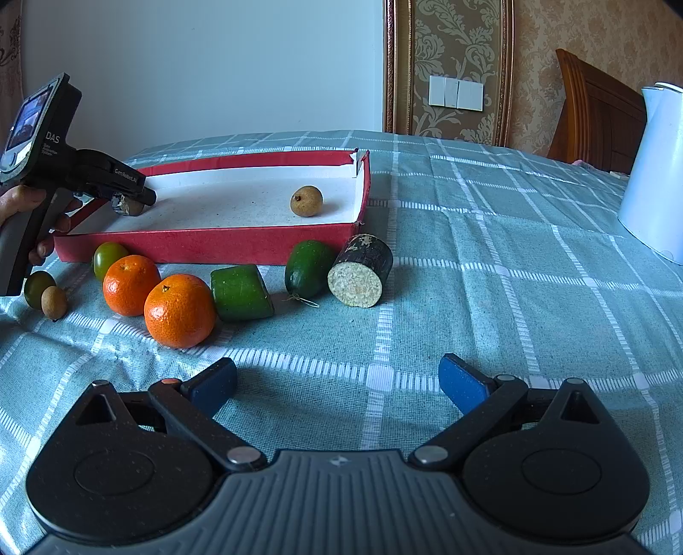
Tell me how wide the small brown round fruit at <307, 201> is.
[A] 1.2 inches
[B] 2.4 inches
[C] 0.6 inches
A
Which is farther from the spot the photo was taken from, the small brown round fruit at <307, 201> or the red box at <240, 191>?
[A] the red box
[B] the small brown round fruit
A
